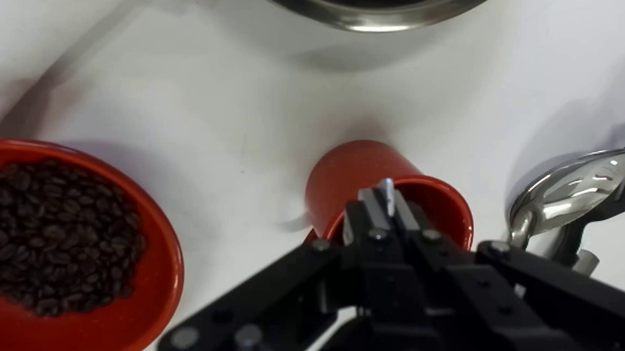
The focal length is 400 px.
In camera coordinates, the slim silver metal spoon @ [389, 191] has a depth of 16.3 cm.
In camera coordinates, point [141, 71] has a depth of 23.9 cm.
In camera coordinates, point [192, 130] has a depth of 26.0 cm.
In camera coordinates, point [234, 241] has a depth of 29.8 cm.
